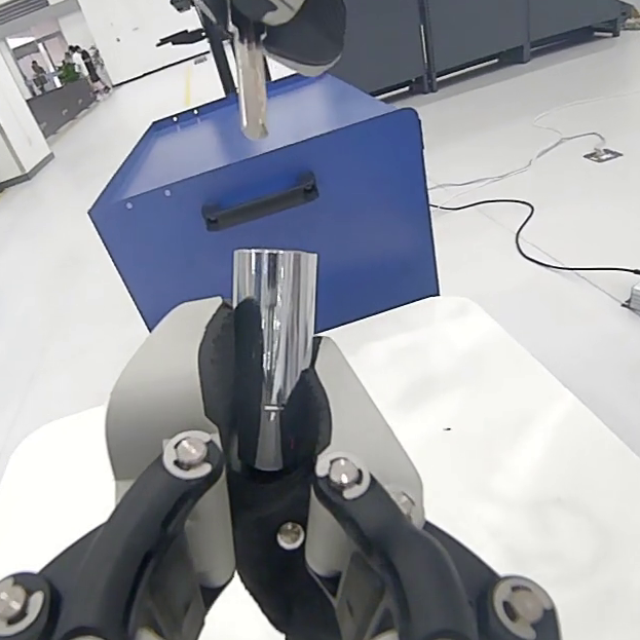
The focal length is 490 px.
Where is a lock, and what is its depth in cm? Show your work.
Position in the image: (271, 303)
Edges: (275, 249), (275, 468)
Apparent size = 468 - 249 = 219 px
Real size ≈ 5.1 cm
Distance = focal length * real size / apparent size = 490 * 5.1 / 219 = 11.4 cm
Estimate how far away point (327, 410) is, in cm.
10.4
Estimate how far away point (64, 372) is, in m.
1.954
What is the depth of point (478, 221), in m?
2.045
